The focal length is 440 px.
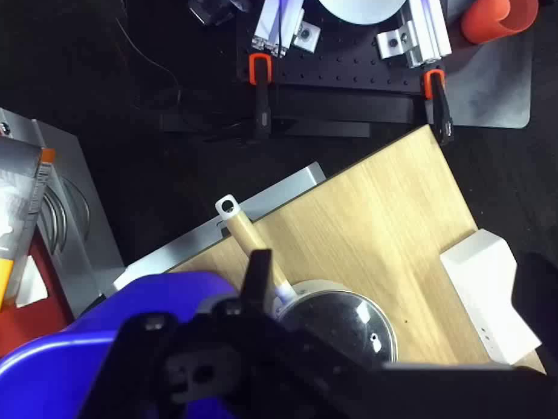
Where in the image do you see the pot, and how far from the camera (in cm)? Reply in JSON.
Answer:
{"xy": [314, 287], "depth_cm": 55.1}

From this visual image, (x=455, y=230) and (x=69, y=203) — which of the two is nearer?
(x=455, y=230)

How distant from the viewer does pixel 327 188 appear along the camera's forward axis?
1.963 feet

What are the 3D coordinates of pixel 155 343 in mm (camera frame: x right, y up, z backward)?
(-27, -30, -102)

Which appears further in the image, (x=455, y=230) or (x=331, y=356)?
(x=455, y=230)

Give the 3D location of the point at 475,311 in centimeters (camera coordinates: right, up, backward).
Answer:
(28.0, -14.5, -61.1)

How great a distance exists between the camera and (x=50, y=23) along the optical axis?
4.092 ft

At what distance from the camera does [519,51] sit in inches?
25.88

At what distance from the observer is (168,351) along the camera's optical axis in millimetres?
102

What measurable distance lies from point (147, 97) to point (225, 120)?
0.328ft

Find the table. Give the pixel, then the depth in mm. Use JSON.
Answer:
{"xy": [362, 218], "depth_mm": 608}

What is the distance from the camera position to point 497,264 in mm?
573

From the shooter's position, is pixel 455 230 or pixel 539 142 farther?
pixel 539 142

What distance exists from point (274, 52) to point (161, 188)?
0.808 meters

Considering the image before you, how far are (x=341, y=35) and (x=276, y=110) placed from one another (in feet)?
0.449

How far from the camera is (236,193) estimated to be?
4.395 ft

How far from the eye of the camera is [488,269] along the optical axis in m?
0.573

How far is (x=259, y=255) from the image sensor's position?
5.96 inches

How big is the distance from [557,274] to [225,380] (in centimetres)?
10.3
